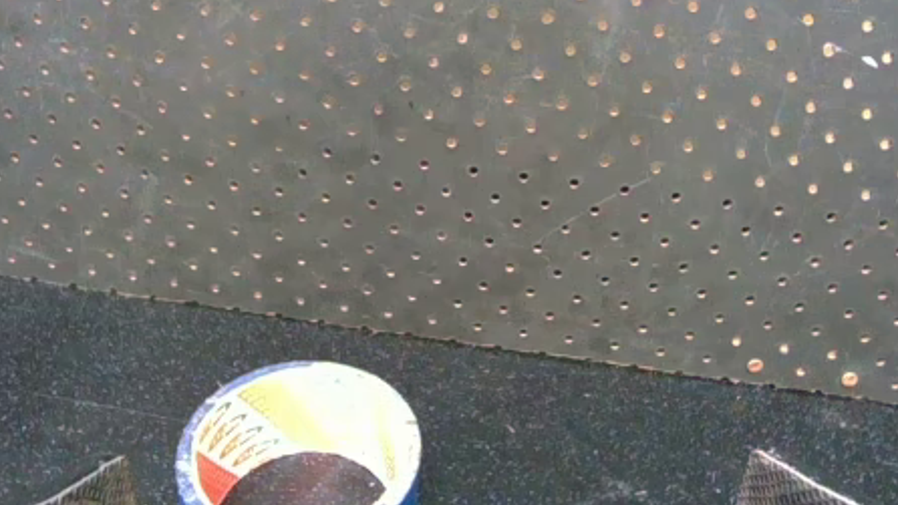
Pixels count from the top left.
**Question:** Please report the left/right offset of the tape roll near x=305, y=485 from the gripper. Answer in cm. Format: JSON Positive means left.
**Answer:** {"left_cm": 6.2}

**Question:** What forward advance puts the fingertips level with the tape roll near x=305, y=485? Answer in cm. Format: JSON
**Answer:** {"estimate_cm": 13.4}

